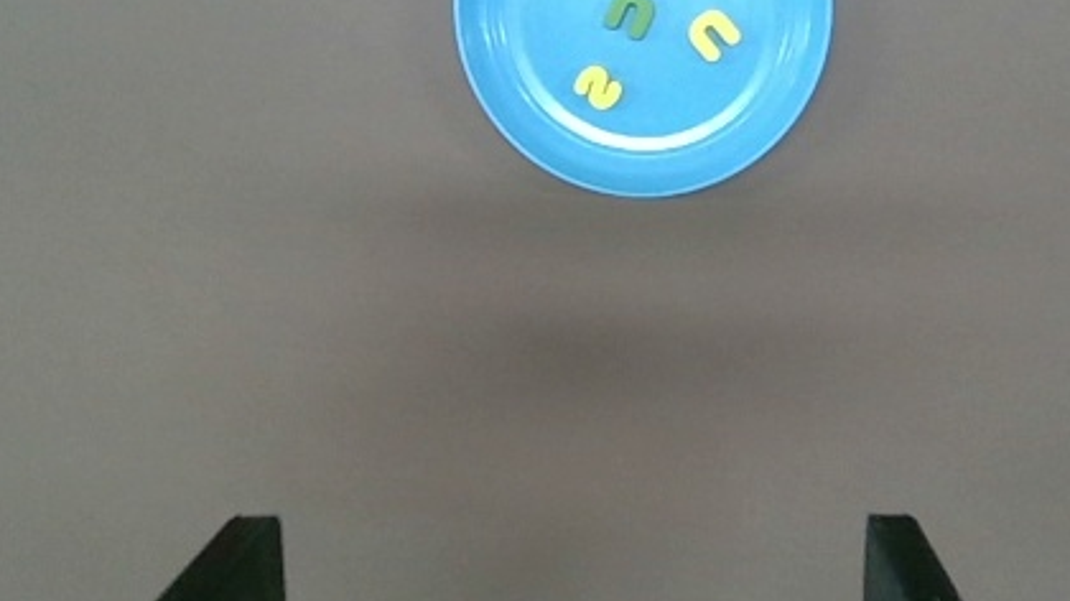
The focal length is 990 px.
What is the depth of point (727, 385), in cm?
57.8
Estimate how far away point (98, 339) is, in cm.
57.9
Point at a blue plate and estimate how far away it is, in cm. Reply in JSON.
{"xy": [518, 90], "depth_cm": 53.5}
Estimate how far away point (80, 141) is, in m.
0.558
